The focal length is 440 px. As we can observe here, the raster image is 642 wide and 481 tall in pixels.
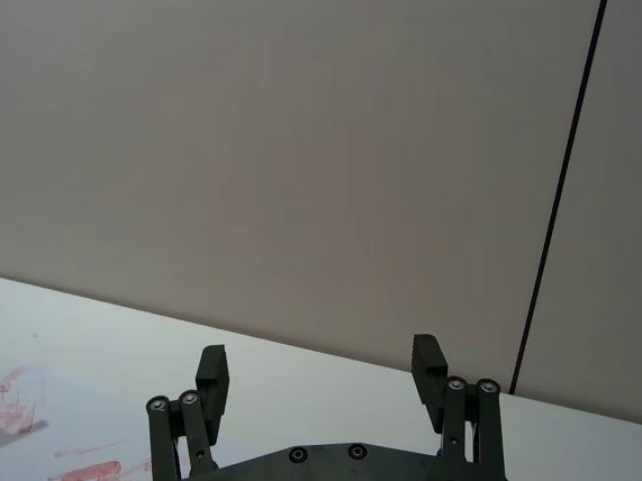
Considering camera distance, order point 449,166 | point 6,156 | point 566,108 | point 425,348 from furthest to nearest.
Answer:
point 6,156, point 449,166, point 566,108, point 425,348

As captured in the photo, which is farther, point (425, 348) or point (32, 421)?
point (32, 421)

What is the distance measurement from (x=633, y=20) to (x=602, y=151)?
0.09m

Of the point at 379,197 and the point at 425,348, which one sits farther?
the point at 379,197

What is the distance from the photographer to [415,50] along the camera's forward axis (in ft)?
1.11

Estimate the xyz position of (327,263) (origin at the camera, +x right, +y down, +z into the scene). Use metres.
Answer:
(0.006, 0.023, 0.443)

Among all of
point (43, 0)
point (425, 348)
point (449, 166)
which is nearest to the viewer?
point (425, 348)

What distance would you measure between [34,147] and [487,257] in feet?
1.68

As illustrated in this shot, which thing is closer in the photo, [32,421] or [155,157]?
[32,421]

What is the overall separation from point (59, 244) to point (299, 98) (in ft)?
1.28

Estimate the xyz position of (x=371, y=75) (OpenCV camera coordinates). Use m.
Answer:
(0.040, -0.132, 0.355)

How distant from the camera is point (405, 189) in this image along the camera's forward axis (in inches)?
15.18

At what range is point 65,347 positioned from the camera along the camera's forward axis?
1.558ft

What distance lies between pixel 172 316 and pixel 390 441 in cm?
30.2

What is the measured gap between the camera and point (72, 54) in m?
0.44

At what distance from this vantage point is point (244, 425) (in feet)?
1.29

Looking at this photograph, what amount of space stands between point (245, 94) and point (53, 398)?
0.34 meters

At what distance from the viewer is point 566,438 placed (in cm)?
38.2

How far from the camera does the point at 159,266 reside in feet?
1.71

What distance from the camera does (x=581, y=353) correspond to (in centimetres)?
39.3

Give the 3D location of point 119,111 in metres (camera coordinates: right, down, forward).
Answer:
(-0.208, -0.133, 0.449)

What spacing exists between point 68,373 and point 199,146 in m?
0.27

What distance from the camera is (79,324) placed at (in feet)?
1.68
